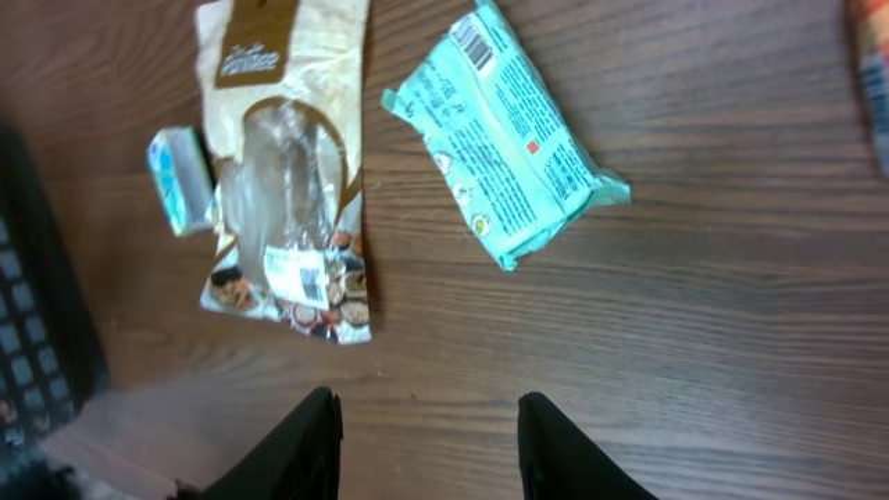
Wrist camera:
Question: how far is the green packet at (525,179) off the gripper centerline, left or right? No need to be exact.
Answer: right: 4 centimetres

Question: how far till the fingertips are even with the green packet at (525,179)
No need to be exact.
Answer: 14 centimetres

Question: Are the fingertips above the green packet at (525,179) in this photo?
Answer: no

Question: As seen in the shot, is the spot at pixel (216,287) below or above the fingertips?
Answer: above

